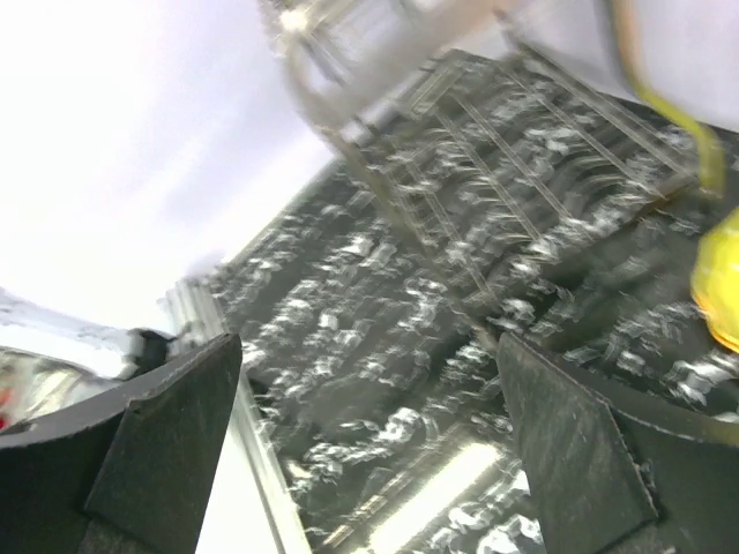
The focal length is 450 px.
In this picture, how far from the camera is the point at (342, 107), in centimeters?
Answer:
29.6 centimeters.
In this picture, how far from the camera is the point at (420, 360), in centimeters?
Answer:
About 58.1 centimeters from the camera.
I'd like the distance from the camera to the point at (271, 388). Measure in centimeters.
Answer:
Looks like 69.4 centimeters.
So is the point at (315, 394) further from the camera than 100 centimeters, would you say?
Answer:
no
